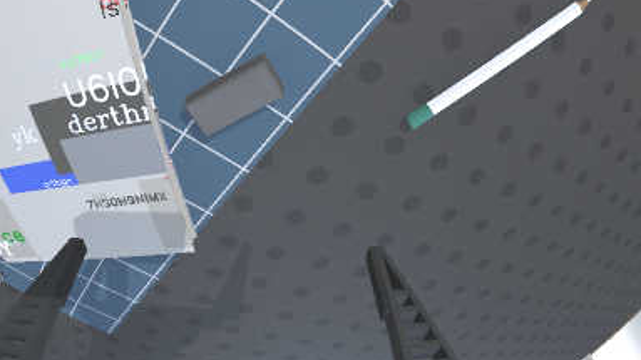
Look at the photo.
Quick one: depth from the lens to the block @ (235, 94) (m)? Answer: That's 0.173 metres.
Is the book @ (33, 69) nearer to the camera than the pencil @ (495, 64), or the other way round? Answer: I'd say the book.
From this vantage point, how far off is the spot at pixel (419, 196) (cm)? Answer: 24.9 centimetres, roughly.
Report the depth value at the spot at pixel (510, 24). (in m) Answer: Around 0.187 metres.
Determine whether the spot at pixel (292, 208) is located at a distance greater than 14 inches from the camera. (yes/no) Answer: no
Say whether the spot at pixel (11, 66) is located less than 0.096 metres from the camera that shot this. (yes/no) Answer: no
